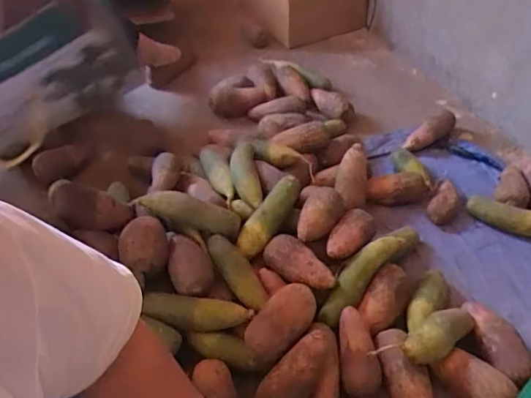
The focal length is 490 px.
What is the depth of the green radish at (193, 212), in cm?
95.4
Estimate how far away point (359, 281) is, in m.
0.926
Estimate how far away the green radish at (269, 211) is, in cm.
101.1
